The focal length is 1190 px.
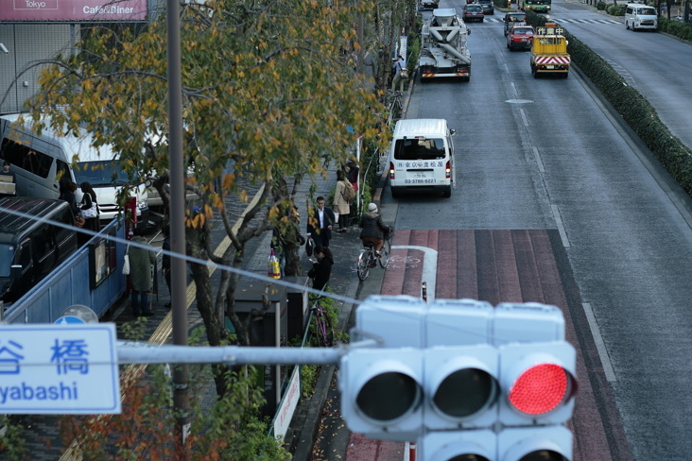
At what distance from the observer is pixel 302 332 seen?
17.9m

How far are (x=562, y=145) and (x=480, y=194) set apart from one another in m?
8.14

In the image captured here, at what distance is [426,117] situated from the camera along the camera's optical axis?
4469cm

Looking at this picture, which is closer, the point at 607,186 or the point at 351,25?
the point at 351,25

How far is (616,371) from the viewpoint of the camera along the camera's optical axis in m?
18.3

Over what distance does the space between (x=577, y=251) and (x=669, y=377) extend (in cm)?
764

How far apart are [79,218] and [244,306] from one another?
896cm

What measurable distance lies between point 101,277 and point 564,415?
626 inches

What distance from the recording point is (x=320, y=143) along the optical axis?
14.2m

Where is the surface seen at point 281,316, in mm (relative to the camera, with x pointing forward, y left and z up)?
(16241, 883, -1179)

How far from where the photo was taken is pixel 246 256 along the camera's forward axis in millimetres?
25193

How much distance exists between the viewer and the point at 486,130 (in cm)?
4171

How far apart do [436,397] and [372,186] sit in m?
26.6

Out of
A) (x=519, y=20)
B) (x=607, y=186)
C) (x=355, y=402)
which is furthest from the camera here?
(x=519, y=20)

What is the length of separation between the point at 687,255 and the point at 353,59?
342 inches

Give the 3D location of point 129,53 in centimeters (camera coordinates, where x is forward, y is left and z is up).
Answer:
(1505, 276, 225)

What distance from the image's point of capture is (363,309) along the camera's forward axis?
228 inches

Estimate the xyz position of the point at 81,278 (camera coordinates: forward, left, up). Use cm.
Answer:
(1947, 433, -78)

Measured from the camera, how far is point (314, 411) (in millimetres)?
16765

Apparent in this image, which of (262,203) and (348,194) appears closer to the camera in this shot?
(262,203)

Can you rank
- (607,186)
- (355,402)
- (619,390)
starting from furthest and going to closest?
(607,186) → (619,390) → (355,402)

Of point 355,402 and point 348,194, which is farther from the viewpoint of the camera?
point 348,194

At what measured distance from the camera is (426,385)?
5535mm
